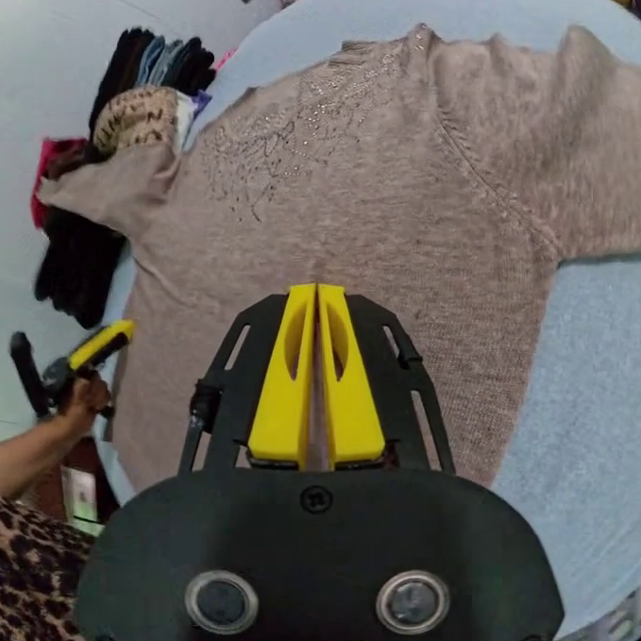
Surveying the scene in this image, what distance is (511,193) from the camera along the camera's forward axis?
0.10m

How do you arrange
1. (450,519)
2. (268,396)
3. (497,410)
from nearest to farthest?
(450,519) → (268,396) → (497,410)

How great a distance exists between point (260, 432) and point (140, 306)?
353mm

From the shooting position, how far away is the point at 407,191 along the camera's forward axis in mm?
132

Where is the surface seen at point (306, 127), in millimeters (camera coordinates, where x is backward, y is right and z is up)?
(-189, -13, 165)

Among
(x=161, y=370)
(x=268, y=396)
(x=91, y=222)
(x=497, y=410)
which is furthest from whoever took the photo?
(x=91, y=222)

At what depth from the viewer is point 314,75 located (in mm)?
195

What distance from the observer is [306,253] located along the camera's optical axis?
0.17 meters

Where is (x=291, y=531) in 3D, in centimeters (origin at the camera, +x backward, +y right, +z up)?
(-4.3, -0.6, -4.2)

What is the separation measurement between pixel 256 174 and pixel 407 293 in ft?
0.60

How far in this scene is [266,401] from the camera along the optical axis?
0.07 metres

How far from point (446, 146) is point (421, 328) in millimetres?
105

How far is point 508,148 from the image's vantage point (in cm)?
10.0

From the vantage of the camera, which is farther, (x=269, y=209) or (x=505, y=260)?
(x=269, y=209)

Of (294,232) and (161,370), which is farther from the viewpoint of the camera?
(161,370)

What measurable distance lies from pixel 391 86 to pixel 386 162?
0.263 feet

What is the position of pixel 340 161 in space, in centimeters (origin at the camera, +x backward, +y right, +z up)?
(-16.2, 1.4, 11.0)

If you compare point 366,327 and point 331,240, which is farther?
point 331,240

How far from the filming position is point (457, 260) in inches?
4.48

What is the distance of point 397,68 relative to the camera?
144 mm

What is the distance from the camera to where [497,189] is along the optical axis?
0.340 ft

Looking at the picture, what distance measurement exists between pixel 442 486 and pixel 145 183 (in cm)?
47.5

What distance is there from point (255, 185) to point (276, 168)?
0.03 meters
